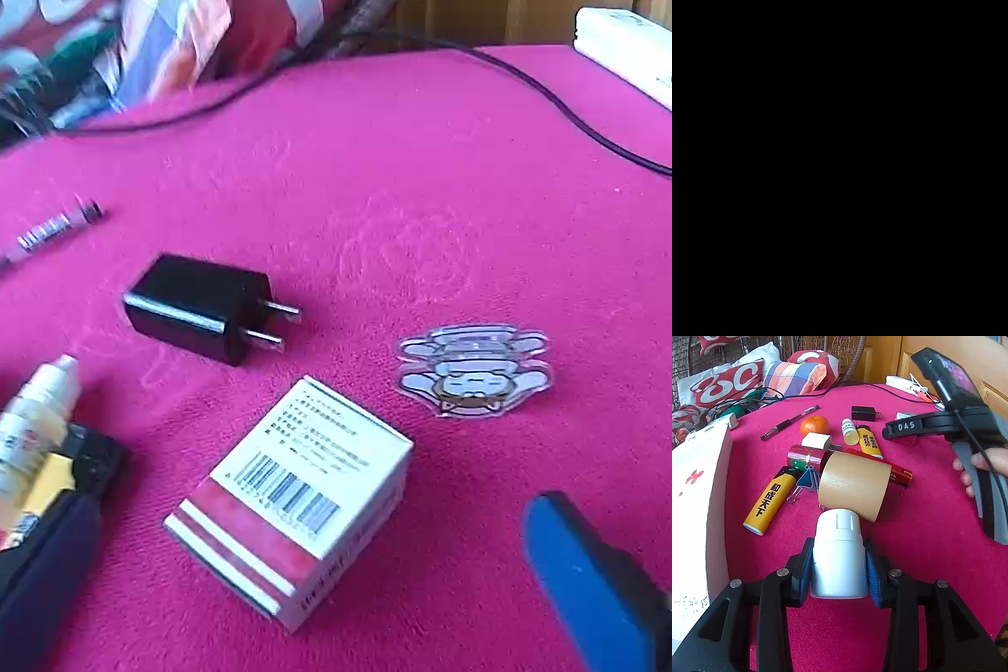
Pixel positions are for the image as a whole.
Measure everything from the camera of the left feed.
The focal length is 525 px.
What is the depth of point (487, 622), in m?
0.112
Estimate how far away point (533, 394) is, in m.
0.153
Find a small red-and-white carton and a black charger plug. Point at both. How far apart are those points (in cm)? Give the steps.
Small red-and-white carton: pixel (297, 502), depth ≈ 10.6 cm
Black charger plug: pixel (204, 308), depth ≈ 16.1 cm
Difference across the image ≈ 5.4 cm
Depth difference = 16.1 - 10.6 = 5.5 cm
Straight-line distance = √(difference across the image² + depth difference²) = √(5.4² + 5.5²) = 7.7 cm
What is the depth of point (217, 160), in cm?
25.4
